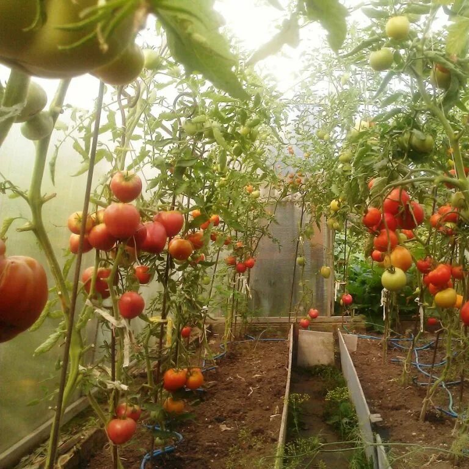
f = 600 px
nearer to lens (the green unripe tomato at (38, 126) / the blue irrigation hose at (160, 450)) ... The green unripe tomato.
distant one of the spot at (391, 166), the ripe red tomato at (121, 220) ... The spot at (391, 166).
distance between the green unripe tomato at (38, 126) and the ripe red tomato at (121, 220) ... 0.43m.
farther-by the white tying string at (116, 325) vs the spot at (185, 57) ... 0.45m.
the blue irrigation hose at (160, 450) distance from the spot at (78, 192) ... 0.99m.
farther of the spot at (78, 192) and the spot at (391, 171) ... The spot at (78, 192).
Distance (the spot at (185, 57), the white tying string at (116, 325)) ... 0.65m.
